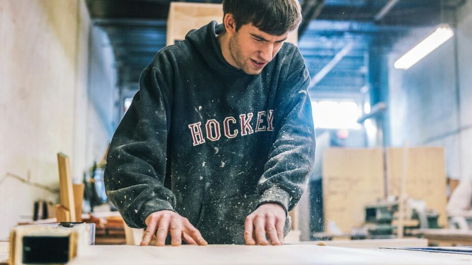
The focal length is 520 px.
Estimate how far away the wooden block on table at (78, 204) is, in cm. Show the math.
Edges: (78, 183), (78, 221)
True span: about 27.5 cm
Apparent span = 221 - 183 = 38 px
Depth = focal length * true span / apparent span = 520 * 27.5 / 38 = 376.3 cm
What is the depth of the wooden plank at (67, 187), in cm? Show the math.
Edges: (66, 154), (67, 221)
True span: about 37.7 cm
Apparent span = sqrt((67 - 66)^2 + (221 - 154)^2) = 67 px
Depth = focal length * true span / apparent span = 520 * 37.7 / 67 = 292.6 cm
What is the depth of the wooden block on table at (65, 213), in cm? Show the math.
Edges: (55, 215), (74, 215)
True span: about 10.8 cm
Apparent span = 74 - 55 = 19 px
Depth = focal length * true span / apparent span = 520 * 10.8 / 19 = 295.6 cm
